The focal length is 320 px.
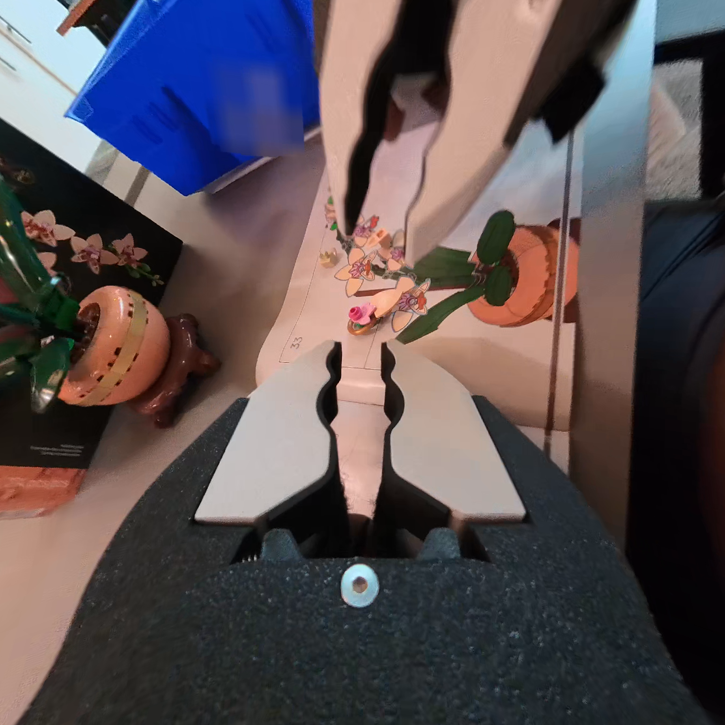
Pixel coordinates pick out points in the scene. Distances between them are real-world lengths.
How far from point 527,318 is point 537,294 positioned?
1.3cm

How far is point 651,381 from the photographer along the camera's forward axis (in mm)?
145

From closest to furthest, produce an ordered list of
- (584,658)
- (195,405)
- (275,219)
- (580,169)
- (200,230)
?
(584,658) < (580,169) < (195,405) < (275,219) < (200,230)

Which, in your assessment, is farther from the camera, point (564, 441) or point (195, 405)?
point (195, 405)

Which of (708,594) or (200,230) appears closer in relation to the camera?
(708,594)

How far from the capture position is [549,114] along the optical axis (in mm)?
120

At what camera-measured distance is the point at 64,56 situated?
3.23 meters

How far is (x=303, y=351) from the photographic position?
0.20 metres

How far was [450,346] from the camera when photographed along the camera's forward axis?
0.16m

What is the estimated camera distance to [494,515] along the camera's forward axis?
6.3cm

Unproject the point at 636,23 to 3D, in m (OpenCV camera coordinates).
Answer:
(0.143, -0.178, 0.169)

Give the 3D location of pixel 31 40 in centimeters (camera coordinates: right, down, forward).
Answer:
(-319.7, -310.4, 305.2)

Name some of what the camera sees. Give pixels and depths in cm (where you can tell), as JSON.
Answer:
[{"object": "black set box", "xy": [104, 249], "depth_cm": 27.7}, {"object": "blue bin", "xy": [206, 89]}, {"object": "brown stand", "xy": [180, 365], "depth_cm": 22.2}, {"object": "cream petal", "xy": [388, 301], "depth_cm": 17.1}, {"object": "open instruction booklet", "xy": [305, 310], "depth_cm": 21.7}]

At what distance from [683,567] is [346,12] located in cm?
22.5

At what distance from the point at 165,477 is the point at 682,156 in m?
1.20

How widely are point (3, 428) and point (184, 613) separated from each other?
306 mm

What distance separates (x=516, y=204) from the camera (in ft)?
0.55

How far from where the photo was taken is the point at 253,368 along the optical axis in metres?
0.22
